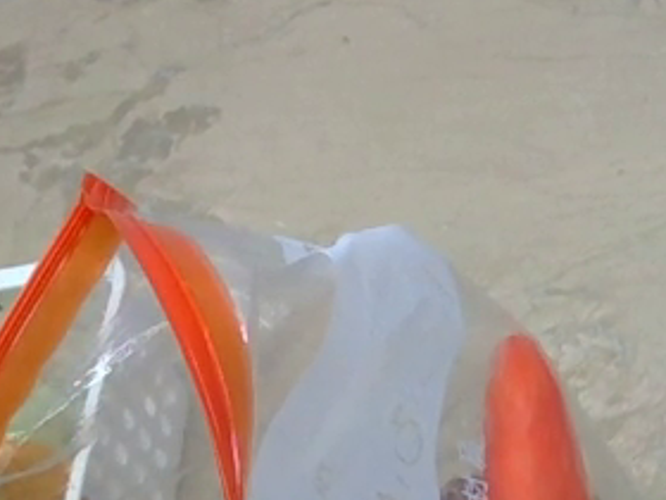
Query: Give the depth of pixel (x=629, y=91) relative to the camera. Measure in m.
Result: 0.481 m.
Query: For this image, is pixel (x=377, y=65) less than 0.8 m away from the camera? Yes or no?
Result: Yes.
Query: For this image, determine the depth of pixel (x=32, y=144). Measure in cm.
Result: 61.2 cm.
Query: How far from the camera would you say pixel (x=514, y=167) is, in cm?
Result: 47.3 cm.
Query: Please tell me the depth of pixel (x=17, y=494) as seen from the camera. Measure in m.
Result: 0.197 m.
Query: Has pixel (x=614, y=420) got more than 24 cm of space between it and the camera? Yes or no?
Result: Yes.
